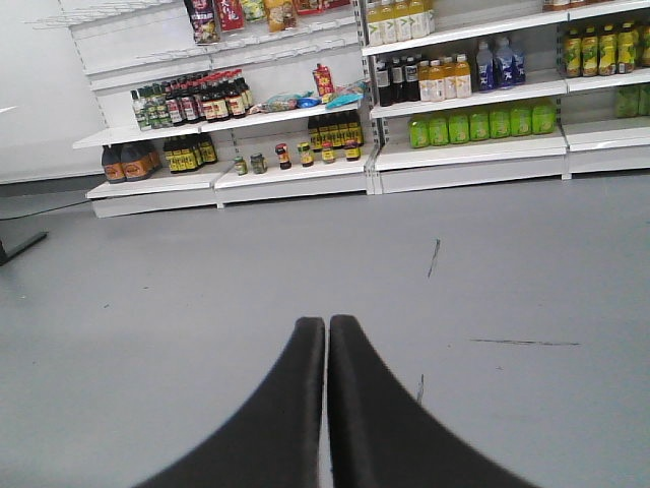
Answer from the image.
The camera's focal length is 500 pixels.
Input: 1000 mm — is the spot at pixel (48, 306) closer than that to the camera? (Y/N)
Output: N
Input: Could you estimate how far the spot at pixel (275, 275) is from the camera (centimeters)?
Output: About 207.2 cm
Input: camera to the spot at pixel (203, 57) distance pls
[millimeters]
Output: About 2966 mm
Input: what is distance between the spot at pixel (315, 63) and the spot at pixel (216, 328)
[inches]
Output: About 65.8 in
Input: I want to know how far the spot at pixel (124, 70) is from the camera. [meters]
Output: About 3.153 m
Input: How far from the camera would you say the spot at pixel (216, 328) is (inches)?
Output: About 71.2 in
